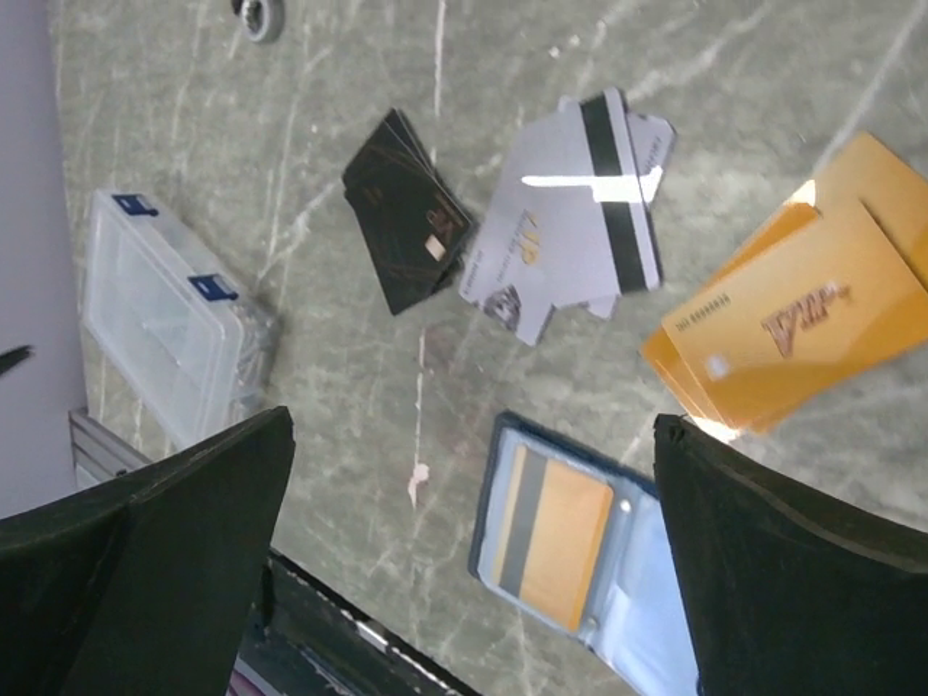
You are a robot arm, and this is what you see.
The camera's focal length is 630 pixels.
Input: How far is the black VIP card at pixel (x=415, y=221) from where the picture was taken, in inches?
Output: Roughly 13 inches from the viewpoint.
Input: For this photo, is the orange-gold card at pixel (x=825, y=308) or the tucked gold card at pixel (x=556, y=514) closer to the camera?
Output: The closer one is the orange-gold card.
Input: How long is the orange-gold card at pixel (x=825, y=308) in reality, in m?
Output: It's about 0.09 metres long.
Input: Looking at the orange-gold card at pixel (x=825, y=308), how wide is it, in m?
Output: Best guess: 0.05 metres.
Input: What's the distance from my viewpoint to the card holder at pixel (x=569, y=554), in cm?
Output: Approximately 31 centimetres.
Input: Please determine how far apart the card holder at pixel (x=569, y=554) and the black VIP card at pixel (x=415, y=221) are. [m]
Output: Somewhere around 0.19 metres.
